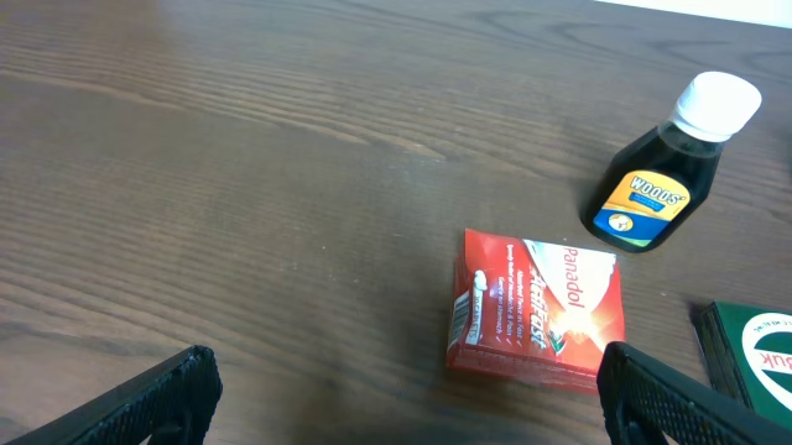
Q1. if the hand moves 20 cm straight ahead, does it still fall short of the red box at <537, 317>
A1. nope

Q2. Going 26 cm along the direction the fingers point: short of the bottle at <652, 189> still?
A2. nope

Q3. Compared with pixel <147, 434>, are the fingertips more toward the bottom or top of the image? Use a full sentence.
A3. The fingertips are closer to the top edge than pixel <147, 434>.

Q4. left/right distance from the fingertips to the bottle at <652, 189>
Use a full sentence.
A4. With respect to the gripper tips, the lateral displacement of the bottle at <652, 189> is 14.2 cm right.

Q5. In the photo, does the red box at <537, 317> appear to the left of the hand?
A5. nope

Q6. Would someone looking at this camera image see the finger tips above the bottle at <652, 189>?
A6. Nope.

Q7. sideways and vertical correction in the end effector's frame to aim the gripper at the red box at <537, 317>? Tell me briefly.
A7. You'd move 6.8 cm right and 5.4 cm down.

